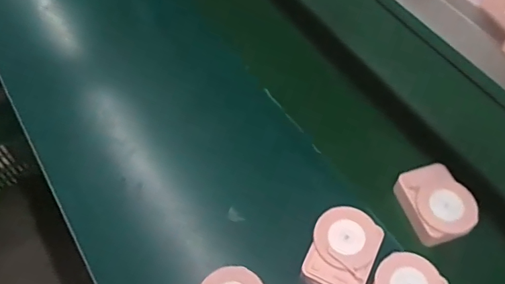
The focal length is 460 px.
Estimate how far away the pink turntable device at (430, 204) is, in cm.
80.0
